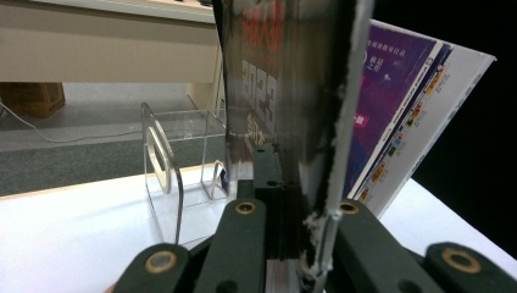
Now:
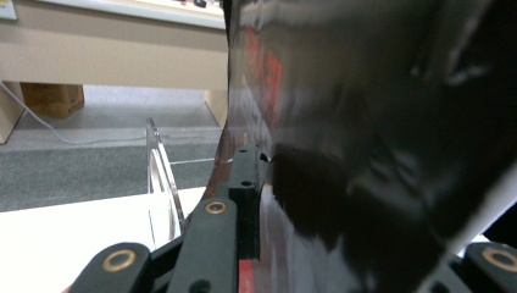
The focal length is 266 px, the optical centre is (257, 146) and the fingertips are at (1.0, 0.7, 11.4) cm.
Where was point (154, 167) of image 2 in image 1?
[152, 145]
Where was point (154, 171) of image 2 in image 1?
[152, 149]
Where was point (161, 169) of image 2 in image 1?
[160, 145]
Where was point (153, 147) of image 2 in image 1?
[149, 125]
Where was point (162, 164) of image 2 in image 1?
[161, 140]
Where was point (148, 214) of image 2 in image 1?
[147, 194]
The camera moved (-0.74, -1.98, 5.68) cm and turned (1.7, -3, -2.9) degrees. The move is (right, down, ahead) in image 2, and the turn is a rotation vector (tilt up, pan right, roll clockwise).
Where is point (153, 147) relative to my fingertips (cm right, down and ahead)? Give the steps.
In image 1: (149, 125)
Lens distortion: small
Corrected for the turn = (149, 125) rotated by (-1.7, 3, 2.9) degrees = (166, 128)
Parallax in y = 128 − 147 = -19 px
Pixels from centre = 128 − 146 = -18 px
Depth = (focal length × move down − pixels from centre × move ahead) / parallax = (266 × (-1.98) − (-18) × 5.68) / (-19) = (-526.68 − (-102.24)) / (-19) = -424.44 / (-19) = 22.3 cm
Right of the camera ≈ -8.9 cm
Down from the camera ≈ 0.0 cm
From the fingertips = (right, down, depth) − fingertips = (-8.9, 0.0, 22.3) − (1.0, 0.7, 11.4) = (-9.9, -0.7, 10.9) cm
Between the fingers? no
